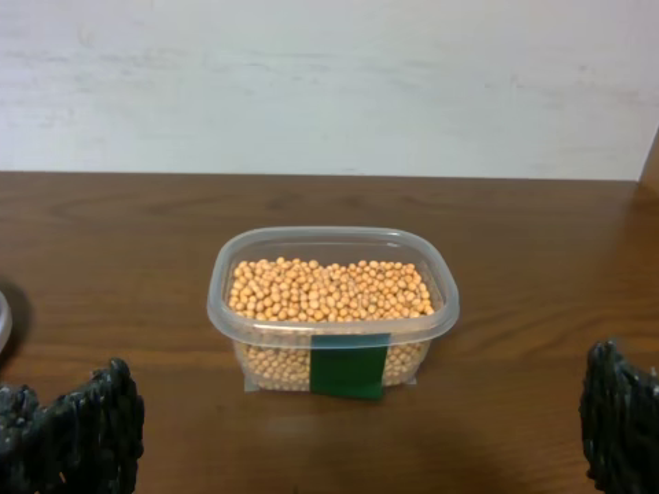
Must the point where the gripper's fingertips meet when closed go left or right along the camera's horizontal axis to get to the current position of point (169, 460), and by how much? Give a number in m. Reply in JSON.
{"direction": "left", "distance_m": 0.096}

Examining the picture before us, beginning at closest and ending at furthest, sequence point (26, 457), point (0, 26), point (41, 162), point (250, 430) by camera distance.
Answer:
1. point (26, 457)
2. point (250, 430)
3. point (0, 26)
4. point (41, 162)

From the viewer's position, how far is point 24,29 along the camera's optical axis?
501mm

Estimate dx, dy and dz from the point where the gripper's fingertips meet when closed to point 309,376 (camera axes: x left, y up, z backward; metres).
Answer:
(0.016, -0.049, -0.192)

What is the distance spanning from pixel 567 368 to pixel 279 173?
424 millimetres

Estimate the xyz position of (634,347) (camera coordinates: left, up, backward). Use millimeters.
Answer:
(-254, -84, -357)

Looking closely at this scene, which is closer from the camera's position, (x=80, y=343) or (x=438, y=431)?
(x=438, y=431)

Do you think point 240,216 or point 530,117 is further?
point 530,117

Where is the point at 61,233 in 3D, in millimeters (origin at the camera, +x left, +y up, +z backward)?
(273, 13, -462)

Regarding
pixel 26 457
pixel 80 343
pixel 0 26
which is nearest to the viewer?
pixel 26 457

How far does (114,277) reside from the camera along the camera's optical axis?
404 mm

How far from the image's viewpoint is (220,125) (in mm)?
573

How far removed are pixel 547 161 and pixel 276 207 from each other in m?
0.407

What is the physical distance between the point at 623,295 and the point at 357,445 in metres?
0.314

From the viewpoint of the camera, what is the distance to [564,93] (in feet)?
1.933

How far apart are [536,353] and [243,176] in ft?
1.375

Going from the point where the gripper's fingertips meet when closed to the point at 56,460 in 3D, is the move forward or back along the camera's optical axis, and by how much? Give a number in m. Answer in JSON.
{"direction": "back", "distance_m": 0.023}

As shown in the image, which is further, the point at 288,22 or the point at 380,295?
the point at 288,22

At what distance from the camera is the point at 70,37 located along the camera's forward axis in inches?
19.98

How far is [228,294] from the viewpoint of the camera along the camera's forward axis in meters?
0.292

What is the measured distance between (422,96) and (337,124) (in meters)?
0.117

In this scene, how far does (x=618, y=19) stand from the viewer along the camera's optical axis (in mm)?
546

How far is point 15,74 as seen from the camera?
0.524 meters

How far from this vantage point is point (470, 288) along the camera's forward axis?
0.417 metres

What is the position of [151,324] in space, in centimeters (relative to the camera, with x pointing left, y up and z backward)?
(13.9, -6.1, -35.6)

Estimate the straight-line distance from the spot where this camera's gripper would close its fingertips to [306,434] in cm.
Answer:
20.3

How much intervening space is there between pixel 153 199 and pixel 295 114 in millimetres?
205
